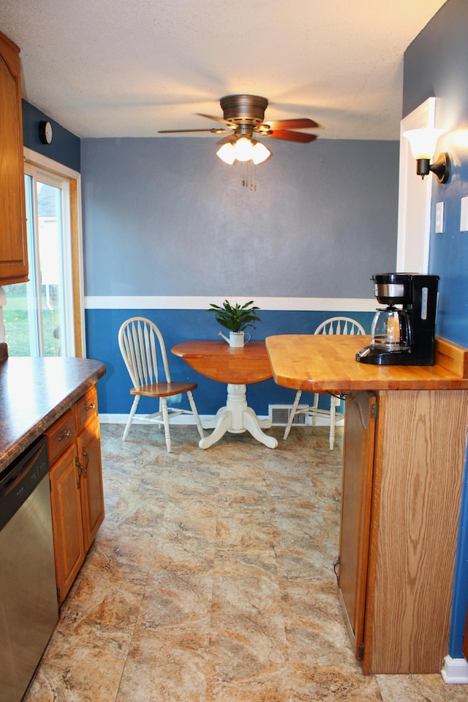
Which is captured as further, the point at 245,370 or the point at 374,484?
the point at 245,370

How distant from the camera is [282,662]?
1950 mm

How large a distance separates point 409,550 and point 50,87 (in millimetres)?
2736

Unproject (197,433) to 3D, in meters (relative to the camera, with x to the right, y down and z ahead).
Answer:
(-0.27, 0.61, 4.38)

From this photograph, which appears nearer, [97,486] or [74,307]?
[97,486]

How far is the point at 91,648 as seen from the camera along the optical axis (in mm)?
2006

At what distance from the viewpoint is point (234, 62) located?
2641 mm

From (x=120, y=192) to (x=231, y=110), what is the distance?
1.37 meters

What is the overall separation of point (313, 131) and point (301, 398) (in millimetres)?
1933

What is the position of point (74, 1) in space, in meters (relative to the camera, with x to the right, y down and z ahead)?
(-0.54, -1.20, 2.04)

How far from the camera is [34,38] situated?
7.80ft

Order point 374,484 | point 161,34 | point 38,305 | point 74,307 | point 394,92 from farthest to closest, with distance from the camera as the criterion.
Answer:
point 74,307 > point 38,305 > point 394,92 > point 161,34 > point 374,484

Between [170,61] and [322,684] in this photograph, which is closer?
[322,684]

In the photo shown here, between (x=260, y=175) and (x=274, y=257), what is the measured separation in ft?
1.97

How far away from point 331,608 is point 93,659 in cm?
88

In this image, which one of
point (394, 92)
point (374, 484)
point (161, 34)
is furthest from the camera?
point (394, 92)

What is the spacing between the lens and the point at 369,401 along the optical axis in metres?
1.81

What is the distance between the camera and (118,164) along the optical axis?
433cm

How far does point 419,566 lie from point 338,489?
4.91 ft

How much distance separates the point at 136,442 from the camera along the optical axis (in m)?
4.16

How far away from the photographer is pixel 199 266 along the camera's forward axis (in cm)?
441

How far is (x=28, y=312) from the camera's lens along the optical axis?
3.54m

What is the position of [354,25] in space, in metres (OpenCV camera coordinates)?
(0.45, -1.22, 2.22)
